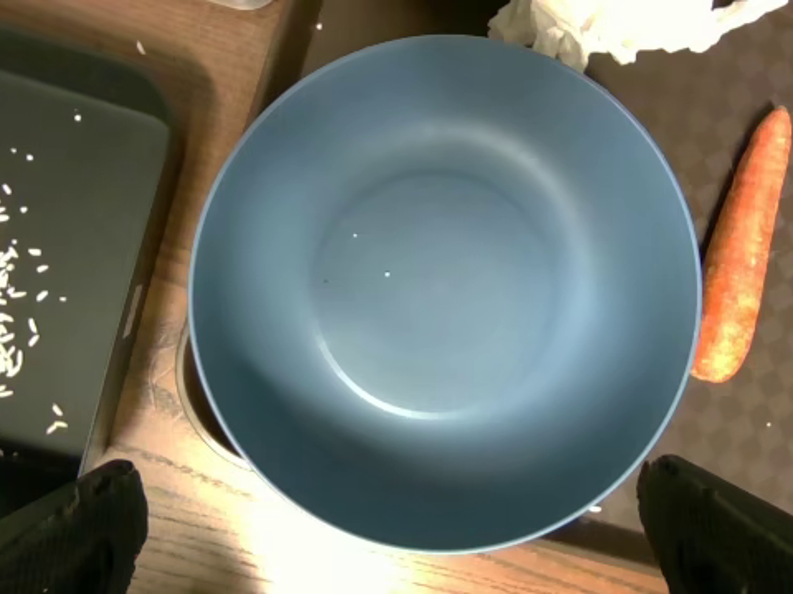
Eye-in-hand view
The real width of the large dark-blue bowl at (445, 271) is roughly 19.7 centimetres.
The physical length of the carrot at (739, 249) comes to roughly 12.9 centimetres.
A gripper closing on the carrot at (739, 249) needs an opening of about 2.5 centimetres.
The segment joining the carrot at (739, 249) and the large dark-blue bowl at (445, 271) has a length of 13.5 centimetres.
